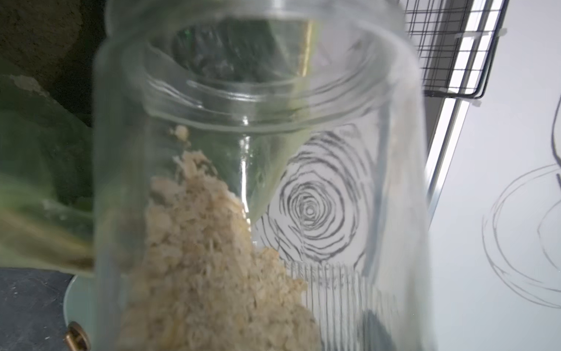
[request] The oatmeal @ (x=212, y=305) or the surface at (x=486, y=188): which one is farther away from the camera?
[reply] surface at (x=486, y=188)
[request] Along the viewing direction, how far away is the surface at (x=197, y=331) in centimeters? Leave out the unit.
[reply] 7
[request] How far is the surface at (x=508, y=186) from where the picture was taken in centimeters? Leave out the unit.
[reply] 37
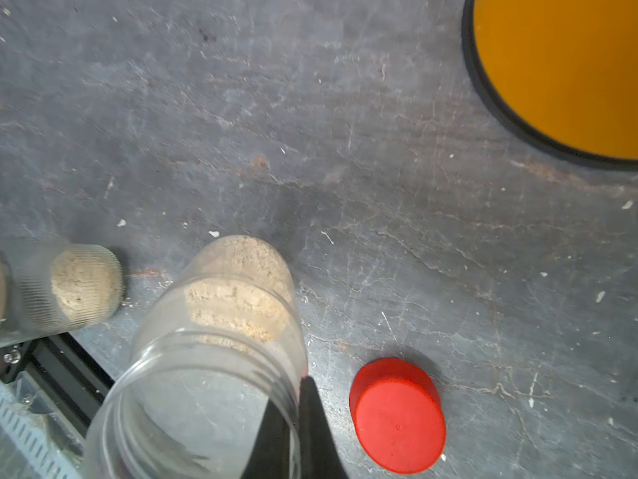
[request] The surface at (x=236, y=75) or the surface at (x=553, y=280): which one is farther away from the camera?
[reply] surface at (x=236, y=75)
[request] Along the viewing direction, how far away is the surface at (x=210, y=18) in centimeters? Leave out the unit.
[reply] 28
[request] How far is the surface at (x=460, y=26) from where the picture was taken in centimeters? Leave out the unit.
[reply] 25
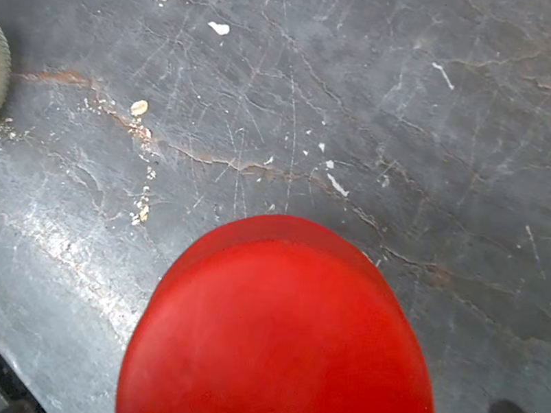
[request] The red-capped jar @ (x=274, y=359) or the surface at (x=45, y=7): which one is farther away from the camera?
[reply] surface at (x=45, y=7)
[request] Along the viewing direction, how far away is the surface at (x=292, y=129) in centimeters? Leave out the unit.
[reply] 23
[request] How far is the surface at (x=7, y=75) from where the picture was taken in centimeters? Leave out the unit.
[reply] 23
